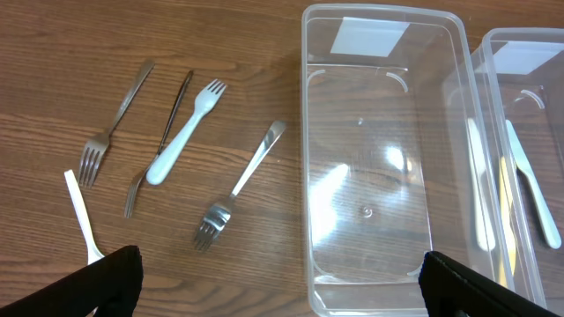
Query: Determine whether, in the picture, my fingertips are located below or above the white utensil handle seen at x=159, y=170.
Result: Below.
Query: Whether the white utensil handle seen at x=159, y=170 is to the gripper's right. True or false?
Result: False.
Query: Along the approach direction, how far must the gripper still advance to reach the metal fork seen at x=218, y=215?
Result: 0.205 m.
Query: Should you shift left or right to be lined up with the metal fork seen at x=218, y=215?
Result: Left.
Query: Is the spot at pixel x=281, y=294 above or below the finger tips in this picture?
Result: Below.
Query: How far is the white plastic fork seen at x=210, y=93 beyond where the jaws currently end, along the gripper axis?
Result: 0.302 m.
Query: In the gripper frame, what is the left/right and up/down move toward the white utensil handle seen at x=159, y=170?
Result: 0.148 m to the left, then 0.091 m down.
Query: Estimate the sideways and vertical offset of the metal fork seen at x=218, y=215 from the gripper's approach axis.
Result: 0.077 m to the left, then 0.137 m down.
